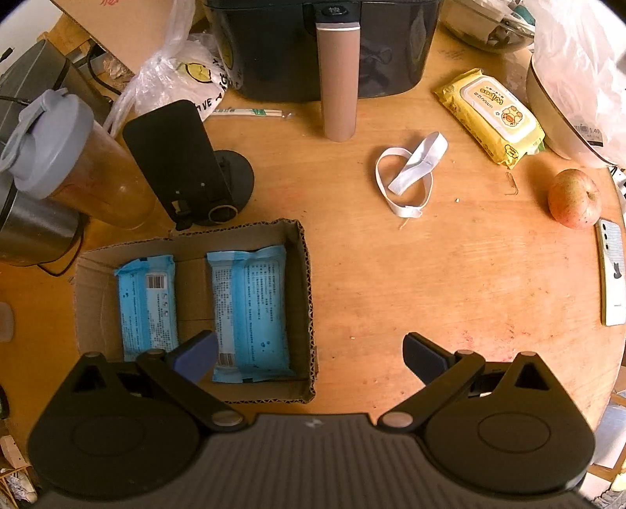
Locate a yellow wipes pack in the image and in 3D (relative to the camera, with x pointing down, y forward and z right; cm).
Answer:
(493,116), at (-17.8, 26.1, 21.4)

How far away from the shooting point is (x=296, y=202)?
29.7 centimetres

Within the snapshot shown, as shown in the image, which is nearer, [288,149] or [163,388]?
[163,388]

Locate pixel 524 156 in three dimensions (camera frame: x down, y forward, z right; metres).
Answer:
(-0.148, 0.294, 0.286)

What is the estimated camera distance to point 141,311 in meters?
0.26

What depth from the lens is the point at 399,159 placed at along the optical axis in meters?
0.30

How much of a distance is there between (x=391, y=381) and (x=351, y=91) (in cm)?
27.0

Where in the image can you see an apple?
(573, 198)

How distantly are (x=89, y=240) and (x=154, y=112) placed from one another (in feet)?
0.79

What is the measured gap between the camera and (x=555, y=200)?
25.2cm

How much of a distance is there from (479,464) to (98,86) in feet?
1.94

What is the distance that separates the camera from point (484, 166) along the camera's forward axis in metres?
0.29

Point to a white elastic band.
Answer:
(407, 176)

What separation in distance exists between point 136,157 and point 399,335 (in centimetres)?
28.7

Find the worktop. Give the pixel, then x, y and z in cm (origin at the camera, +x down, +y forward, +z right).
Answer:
(450,274), at (0.9, 27.7, 14.3)

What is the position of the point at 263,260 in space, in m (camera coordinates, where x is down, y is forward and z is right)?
(-0.006, 0.268, -0.045)

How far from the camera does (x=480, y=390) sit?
79 mm

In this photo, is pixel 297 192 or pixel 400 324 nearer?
pixel 400 324

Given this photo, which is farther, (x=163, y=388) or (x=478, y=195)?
(x=478, y=195)

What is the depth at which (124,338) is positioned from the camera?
0.847ft

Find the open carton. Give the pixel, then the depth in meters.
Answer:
(307,313), 0.203 meters

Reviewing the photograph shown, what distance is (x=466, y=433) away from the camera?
4.8cm
